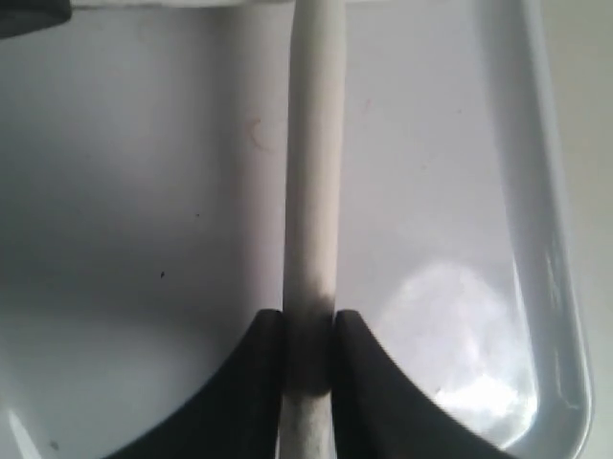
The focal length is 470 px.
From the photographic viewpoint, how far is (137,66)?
0.428ft

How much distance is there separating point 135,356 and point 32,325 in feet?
0.093

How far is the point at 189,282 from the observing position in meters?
0.141

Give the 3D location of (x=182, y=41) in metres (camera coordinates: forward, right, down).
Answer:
(0.134, -0.035, -0.048)

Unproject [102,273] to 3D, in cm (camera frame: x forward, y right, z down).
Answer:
(13.2, -5.6, 1.8)

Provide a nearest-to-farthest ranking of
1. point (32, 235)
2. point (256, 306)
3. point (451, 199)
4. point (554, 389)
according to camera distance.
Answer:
point (32, 235) < point (256, 306) < point (451, 199) < point (554, 389)

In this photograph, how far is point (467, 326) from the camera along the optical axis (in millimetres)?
178

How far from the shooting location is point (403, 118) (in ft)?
0.527

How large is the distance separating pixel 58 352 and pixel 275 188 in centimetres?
7.6

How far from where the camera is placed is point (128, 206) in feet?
0.436

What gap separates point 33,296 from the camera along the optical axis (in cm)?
12.7

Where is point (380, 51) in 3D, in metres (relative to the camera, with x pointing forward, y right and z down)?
(0.155, 0.025, -0.052)

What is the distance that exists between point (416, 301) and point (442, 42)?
0.091 metres

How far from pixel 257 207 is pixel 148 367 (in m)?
0.057

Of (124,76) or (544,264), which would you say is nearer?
(124,76)

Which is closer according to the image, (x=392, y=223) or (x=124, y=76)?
(x=124, y=76)

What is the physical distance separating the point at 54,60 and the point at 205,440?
0.343ft

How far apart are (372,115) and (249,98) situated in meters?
0.042

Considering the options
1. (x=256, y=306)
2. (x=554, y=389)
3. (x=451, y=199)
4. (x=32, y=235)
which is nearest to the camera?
(x=32, y=235)

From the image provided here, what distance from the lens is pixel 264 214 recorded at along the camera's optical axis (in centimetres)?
14.7

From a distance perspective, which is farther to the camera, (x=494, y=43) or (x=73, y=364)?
(x=494, y=43)

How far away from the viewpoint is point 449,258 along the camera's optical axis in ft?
0.566

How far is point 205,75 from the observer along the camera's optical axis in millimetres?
137
